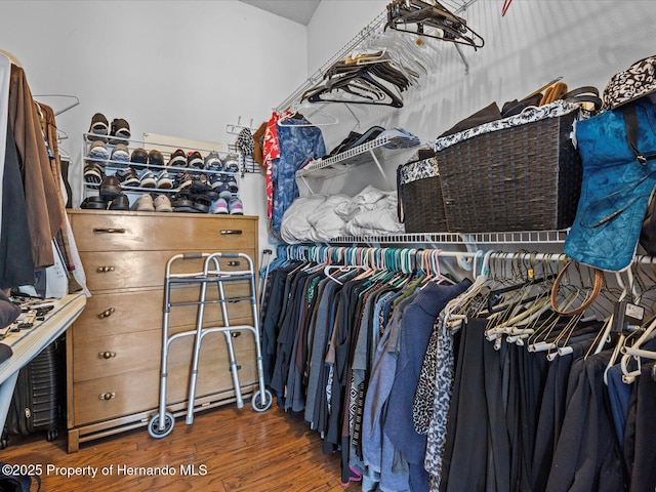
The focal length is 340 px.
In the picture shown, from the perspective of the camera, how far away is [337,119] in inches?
99.3

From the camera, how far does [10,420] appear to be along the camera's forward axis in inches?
67.2

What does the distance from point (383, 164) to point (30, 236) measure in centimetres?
166

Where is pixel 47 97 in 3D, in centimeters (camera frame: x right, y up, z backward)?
(-169, 89, -204)

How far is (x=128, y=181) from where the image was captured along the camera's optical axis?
208 centimetres

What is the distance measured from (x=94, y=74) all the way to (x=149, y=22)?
1.77 ft

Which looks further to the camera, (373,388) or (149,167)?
(149,167)

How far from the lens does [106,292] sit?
1.79 metres

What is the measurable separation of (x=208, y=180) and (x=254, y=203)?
0.46 m

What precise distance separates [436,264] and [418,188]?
1.08ft

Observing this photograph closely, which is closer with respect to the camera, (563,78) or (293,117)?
(563,78)

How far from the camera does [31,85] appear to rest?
200 cm

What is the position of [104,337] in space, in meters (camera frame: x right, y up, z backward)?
(-1.18, -0.48, -1.78)

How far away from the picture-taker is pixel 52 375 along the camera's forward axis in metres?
1.77

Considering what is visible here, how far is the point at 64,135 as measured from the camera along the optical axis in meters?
2.08

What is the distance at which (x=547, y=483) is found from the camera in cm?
78

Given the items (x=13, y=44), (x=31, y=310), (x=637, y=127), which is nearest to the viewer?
(x=637, y=127)

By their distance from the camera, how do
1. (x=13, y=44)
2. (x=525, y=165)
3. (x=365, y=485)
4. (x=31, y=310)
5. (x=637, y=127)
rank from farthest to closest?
(x=13, y=44) > (x=365, y=485) > (x=31, y=310) > (x=525, y=165) > (x=637, y=127)

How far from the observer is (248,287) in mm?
2219

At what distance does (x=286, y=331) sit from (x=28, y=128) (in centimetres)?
136

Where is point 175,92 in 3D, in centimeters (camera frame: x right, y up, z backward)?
(-108, 109, -241)

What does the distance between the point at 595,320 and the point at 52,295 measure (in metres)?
2.04

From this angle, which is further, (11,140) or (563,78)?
(563,78)
